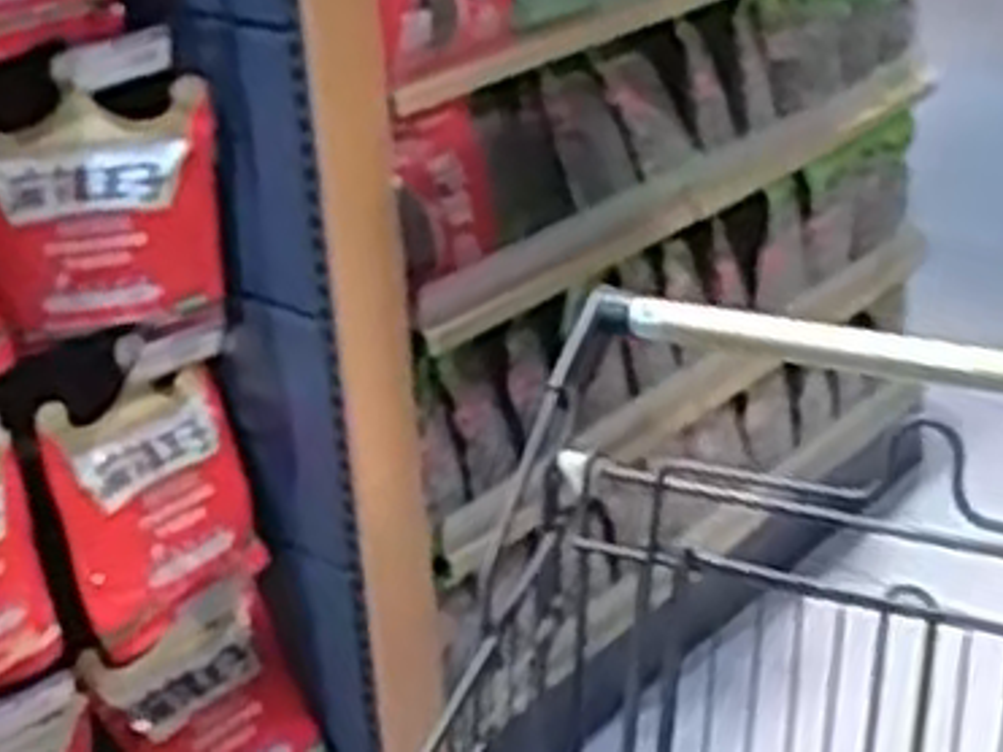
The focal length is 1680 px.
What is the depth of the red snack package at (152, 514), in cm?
175.5
